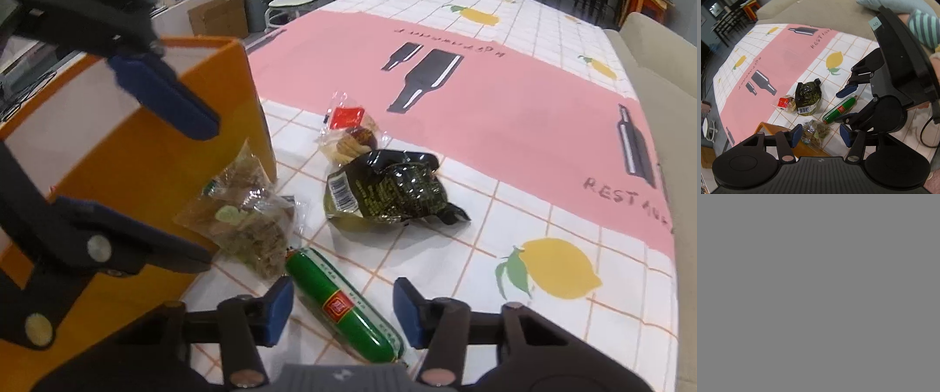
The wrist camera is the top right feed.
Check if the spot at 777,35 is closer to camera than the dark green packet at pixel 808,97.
no
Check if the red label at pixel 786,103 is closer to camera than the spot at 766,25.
yes
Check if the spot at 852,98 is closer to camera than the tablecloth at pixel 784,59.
yes
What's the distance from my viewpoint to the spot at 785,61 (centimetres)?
35.0cm
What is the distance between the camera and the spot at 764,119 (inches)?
11.5in
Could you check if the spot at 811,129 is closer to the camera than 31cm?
yes
